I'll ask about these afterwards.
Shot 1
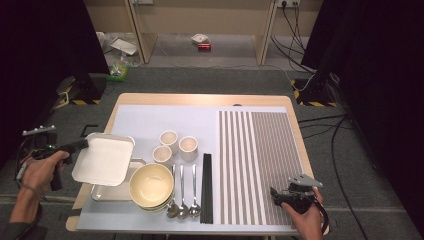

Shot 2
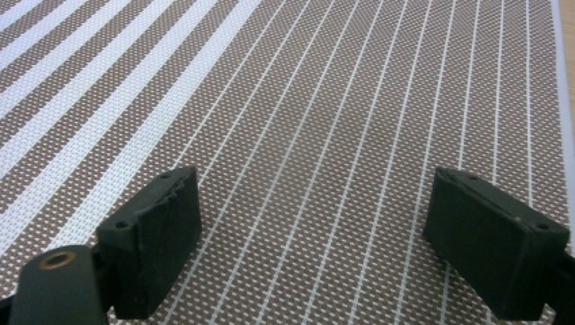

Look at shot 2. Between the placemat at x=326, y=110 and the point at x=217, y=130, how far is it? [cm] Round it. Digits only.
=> 5
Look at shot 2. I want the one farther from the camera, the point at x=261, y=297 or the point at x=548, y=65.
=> point at x=548, y=65
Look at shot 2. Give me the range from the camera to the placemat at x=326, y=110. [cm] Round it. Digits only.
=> 13
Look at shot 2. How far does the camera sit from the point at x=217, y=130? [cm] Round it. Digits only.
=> 12
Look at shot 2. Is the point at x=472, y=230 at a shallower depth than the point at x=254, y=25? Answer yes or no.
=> Yes.
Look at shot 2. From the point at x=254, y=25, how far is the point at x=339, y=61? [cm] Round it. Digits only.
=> 5
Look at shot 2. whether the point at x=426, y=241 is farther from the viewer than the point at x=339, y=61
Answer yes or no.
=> No.
